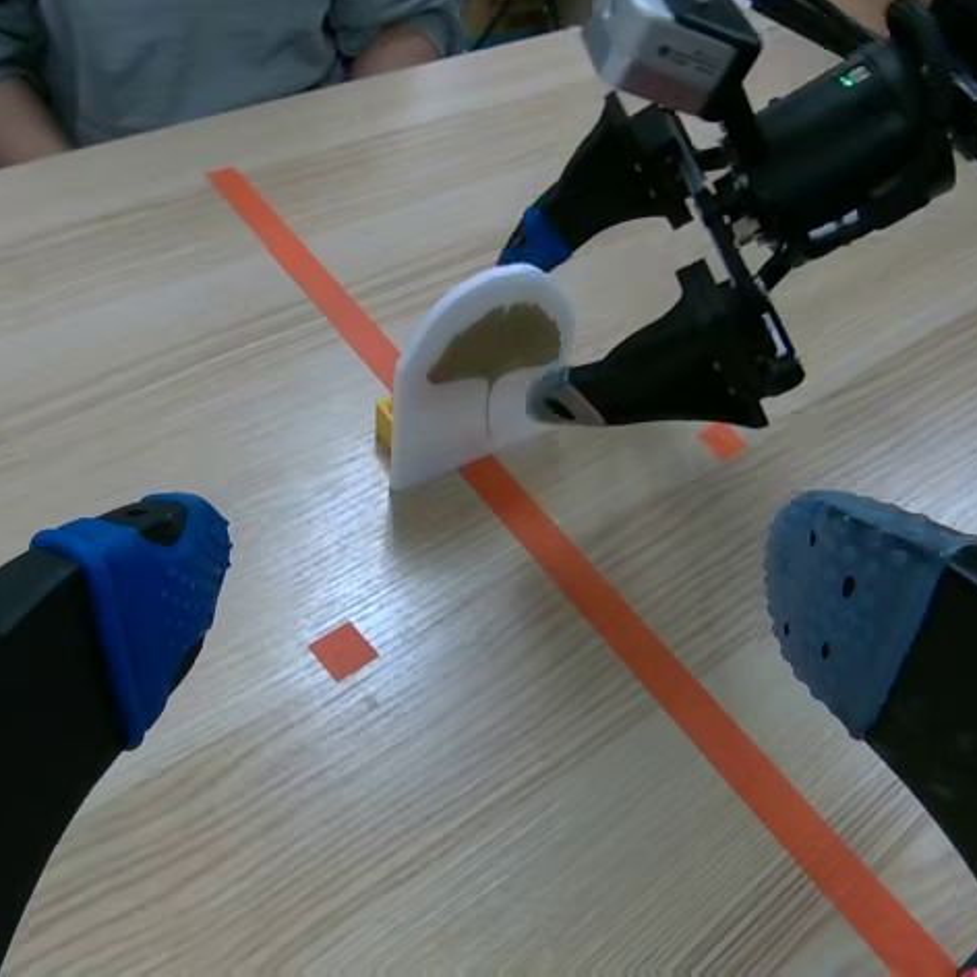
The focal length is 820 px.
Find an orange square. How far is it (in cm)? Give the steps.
Position in the image: (344, 650)
Edge pixels: (324, 665), (363, 636)
Span in pixels = √((363 - 324)² + (665 - 636)²) = 49 px
Real span ≈ 2.0 cm
Distance from the camera = focal length · real span / span in pixels = 820 · 2.0 / 49 = 33.5 cm
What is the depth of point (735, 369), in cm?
26.7
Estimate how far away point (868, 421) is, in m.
0.424
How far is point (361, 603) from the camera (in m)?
0.337
